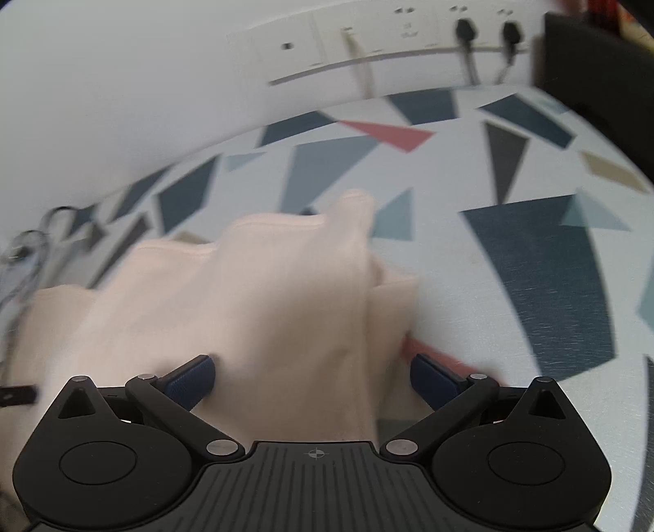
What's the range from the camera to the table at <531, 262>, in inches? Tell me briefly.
The camera is separated from the table at <531, 262> by 6.3 in.
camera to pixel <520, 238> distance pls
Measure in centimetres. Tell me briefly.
The range from the camera to pixel <520, 238> is 17.4 cm.
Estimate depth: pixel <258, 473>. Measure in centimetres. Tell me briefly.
The distance from the camera to pixel <258, 473> is 4.9 cm.
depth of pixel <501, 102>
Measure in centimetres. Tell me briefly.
The distance between the lens and pixel <501, 102> is 28.9 cm.
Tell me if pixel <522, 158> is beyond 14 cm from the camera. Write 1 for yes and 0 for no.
1
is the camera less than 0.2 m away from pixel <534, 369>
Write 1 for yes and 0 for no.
1
